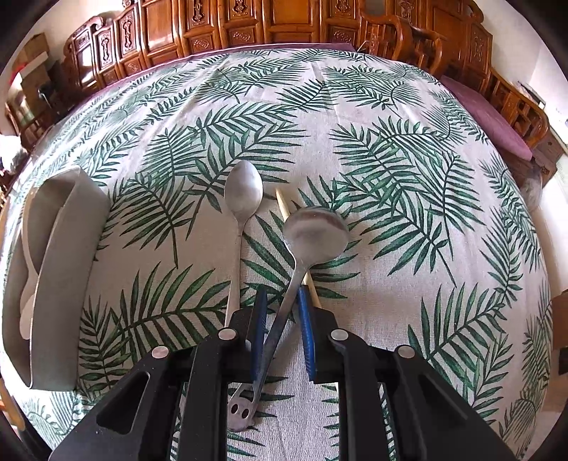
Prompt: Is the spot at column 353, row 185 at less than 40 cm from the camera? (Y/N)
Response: Y.

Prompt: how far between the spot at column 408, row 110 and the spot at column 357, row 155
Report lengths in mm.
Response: About 154 mm, straight-line.

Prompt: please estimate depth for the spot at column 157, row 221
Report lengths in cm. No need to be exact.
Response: Its depth is about 16 cm.

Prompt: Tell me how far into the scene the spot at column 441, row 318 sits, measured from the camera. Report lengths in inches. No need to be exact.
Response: Depth: 5 in.

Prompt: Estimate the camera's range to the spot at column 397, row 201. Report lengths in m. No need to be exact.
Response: The spot at column 397, row 201 sits about 0.16 m away.

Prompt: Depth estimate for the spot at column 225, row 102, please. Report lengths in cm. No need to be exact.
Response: I'd estimate 24 cm.

